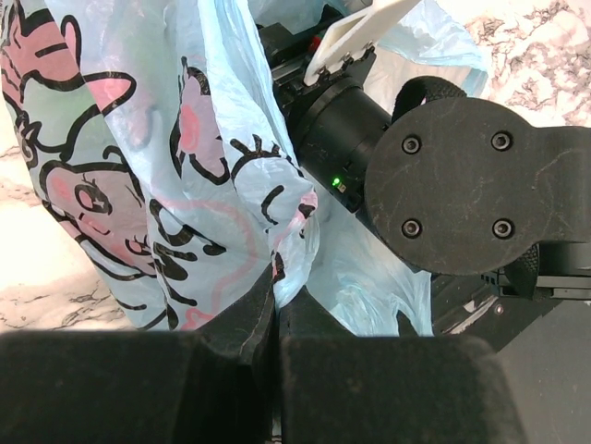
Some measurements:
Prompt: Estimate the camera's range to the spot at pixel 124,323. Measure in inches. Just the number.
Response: 10.3

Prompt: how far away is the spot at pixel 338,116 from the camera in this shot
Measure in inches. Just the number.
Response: 7.4

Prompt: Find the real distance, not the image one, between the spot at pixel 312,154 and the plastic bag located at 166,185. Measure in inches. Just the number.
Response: 3.3

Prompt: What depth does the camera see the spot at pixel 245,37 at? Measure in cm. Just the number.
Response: 12.1

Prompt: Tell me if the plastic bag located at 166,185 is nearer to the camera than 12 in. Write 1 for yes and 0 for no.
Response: 1

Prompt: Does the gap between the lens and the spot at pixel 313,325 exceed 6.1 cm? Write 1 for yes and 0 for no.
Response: 1

